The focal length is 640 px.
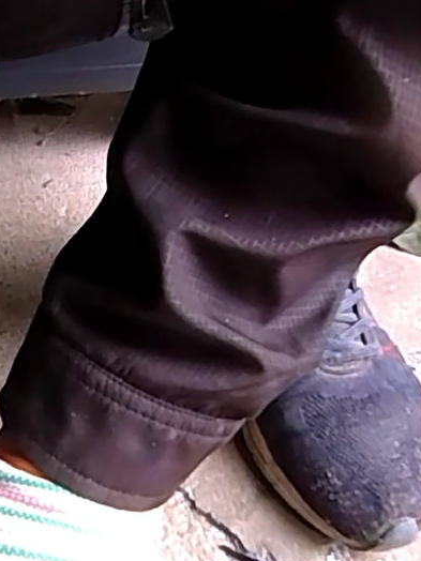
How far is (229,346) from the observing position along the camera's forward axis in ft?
0.695

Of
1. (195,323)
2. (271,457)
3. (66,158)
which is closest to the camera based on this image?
(195,323)

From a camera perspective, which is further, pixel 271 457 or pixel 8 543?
pixel 271 457

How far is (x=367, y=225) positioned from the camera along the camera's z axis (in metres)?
0.215

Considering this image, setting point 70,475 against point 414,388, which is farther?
point 414,388

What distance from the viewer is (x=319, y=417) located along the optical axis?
377 millimetres

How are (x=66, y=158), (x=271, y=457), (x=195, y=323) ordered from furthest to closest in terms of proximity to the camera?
(x=66, y=158)
(x=271, y=457)
(x=195, y=323)

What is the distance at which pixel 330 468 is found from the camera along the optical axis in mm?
367

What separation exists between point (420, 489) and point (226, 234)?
23.9cm

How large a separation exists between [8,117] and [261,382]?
1.800 ft

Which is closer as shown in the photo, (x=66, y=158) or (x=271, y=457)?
(x=271, y=457)

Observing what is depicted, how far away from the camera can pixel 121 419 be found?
0.220 meters

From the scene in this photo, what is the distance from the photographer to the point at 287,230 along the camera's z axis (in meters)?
0.211

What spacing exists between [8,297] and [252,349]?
331 mm

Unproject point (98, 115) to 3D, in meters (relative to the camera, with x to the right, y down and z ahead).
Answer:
(-0.125, -0.183, 0.691)

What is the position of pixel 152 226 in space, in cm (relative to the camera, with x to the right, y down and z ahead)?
(-1.9, -1.7, 20.3)

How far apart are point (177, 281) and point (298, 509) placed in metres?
0.222

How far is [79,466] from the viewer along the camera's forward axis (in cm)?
22.3

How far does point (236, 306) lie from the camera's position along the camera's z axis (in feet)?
0.736

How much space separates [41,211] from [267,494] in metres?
0.317

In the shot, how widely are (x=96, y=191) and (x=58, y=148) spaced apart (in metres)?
0.080

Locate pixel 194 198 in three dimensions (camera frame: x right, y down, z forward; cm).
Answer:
(-0.6, -2.7, 21.3)

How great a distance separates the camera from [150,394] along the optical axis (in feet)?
0.720
